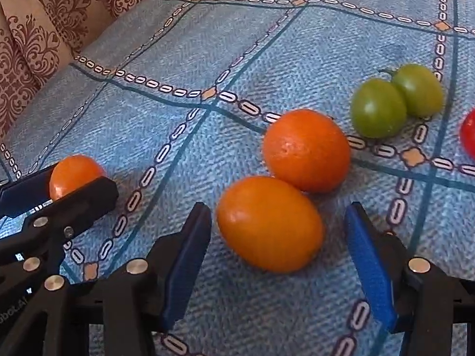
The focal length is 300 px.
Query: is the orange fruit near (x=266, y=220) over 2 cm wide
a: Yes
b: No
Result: a: Yes
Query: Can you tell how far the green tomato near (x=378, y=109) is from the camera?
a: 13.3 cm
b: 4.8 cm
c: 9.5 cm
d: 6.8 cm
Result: a: 13.3 cm
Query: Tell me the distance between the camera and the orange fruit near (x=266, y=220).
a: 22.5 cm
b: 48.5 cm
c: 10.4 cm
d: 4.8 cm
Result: c: 10.4 cm
